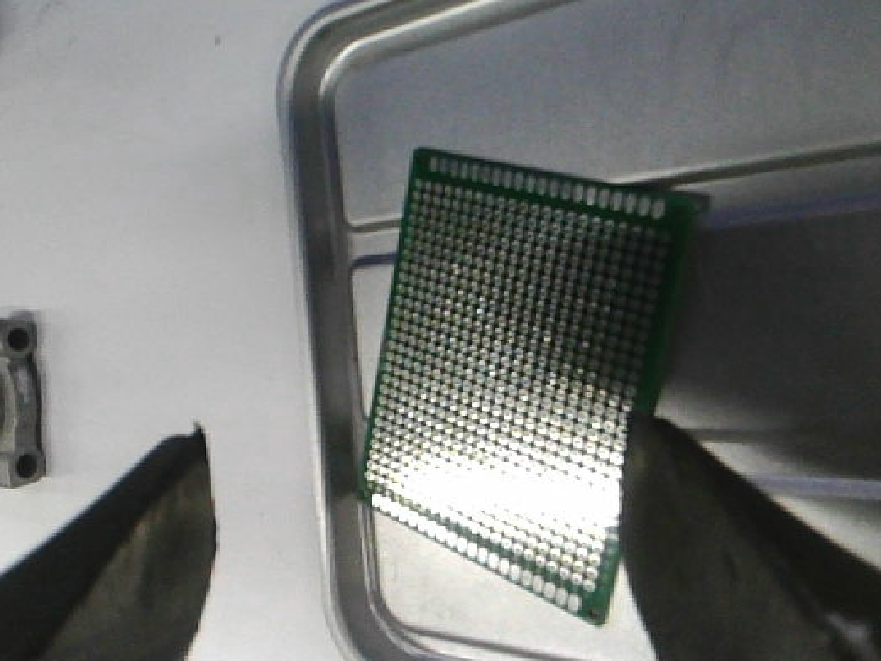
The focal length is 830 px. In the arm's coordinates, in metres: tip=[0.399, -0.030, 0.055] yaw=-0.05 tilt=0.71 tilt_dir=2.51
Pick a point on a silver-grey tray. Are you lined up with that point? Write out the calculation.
Silver-grey tray: pixel (729, 39)
Spot straight below the gripper: (568, 430)
Error right in the picture: about 0.031 m
Error up in the picture: about 0.067 m
Picture right, in the arm's axes = (cos(yaw), sin(yaw)) = (cos(-0.05), sin(-0.05)) = (0.999, -0.050)
Picture up, in the arm's axes = (-sin(yaw), cos(yaw)) = (0.050, 0.999)
Move = error right * picture right + error up * picture up = 0.031 * (0.999, -0.050) + 0.067 * (0.050, 0.999) = (0.034, 0.065) m
Target = tip + move = (0.399, -0.030) + (0.034, 0.065) = (0.433, 0.035) m
Distance to move = sqrt(0.034^2 + 0.065^2) = 0.073 m
Lined up (within 0.02 m)? 0.073 >= 0.02, so no
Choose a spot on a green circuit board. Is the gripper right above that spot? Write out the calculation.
Green circuit board: pixel (533, 296)
Spot straight below the gripper: (568, 430)
Error right in the picture: about -0.006 m
Error up in the picture: about 0.025 m
Picture right, in the arm's axes = (cos(yaw), sin(yaw)) = (cos(-0.05), sin(-0.05)) = (0.999, -0.050)
Picture up, in the arm's axes = (-sin(yaw), cos(yaw)) = (0.050, 0.999)
Move = error right * picture right + error up * picture up = -0.006 * (0.999, -0.050) + 0.025 * (0.050, 0.999) = (-0.005, 0.025) m
Target = tip + move = (0.399, -0.030) + (-0.005, 0.025) = (0.394, -0.005) m
Distance to move = sqrt((-0.005)^2 + 0.025^2) = 0.025 m
Lined up (within 0.02 m)? 0.025 >= 0.02, so no
